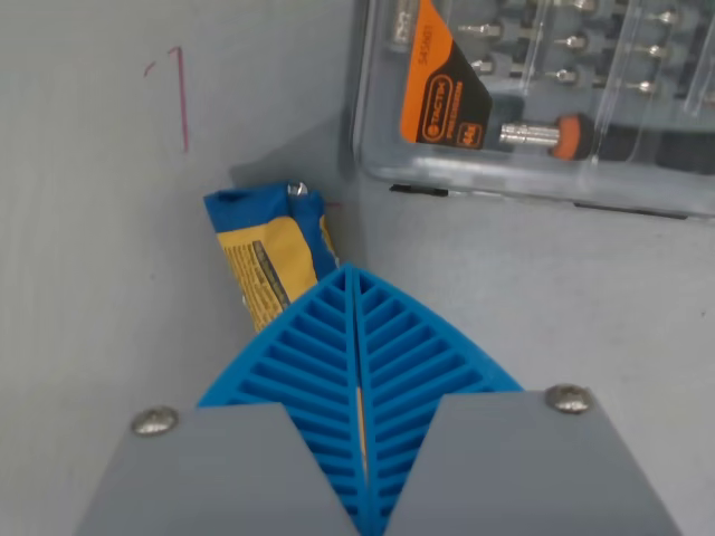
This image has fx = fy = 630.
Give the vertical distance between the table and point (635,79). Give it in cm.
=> 2.1cm
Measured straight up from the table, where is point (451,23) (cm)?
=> 2.4cm
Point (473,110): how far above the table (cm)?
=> 2.7cm
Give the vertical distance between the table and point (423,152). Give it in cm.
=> 2.4cm
